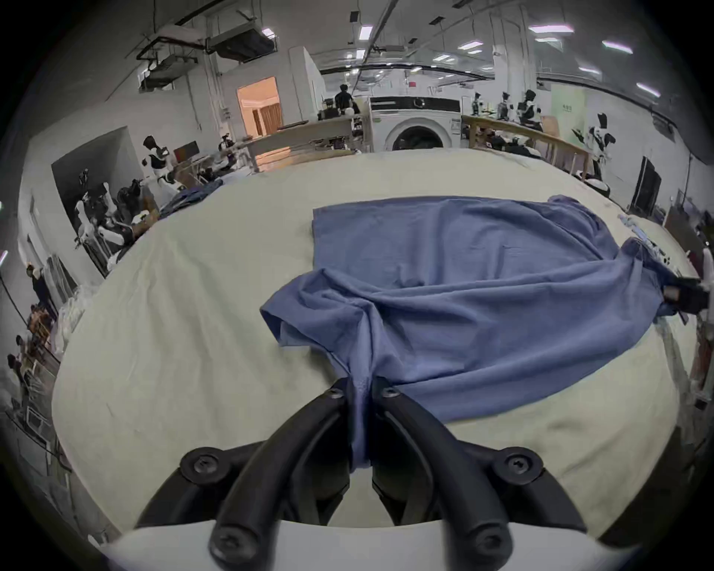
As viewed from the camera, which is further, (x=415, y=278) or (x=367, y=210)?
(x=367, y=210)

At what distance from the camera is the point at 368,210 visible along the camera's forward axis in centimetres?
29.6

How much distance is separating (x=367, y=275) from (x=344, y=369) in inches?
4.31

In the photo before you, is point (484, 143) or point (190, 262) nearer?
point (190, 262)

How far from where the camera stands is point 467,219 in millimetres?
267

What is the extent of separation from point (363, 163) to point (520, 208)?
1.674ft

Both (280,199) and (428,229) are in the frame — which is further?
(280,199)

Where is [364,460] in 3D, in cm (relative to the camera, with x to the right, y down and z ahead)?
(0.4, 10.2, 9.7)

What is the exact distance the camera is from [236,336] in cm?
18.3

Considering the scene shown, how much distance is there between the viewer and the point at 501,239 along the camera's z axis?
9.27 inches

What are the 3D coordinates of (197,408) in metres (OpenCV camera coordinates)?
(-0.141, 0.108, 0.131)

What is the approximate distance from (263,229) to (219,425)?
30.3 centimetres

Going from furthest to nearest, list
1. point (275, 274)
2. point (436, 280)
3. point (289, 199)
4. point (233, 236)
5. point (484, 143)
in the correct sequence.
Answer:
point (484, 143), point (289, 199), point (233, 236), point (275, 274), point (436, 280)

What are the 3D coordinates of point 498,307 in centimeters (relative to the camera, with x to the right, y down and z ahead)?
(13.3, 2.1, 17.3)

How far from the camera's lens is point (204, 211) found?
0.51 meters

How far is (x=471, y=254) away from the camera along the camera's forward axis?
221mm

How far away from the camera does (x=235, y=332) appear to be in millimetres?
187

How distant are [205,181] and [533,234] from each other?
467.5 centimetres

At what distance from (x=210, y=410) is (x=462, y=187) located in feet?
1.77

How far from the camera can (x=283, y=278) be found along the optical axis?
0.768ft

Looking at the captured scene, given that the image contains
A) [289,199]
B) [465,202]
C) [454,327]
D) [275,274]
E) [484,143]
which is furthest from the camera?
[484,143]

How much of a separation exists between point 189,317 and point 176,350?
0.05 meters

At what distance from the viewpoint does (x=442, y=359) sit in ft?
0.52
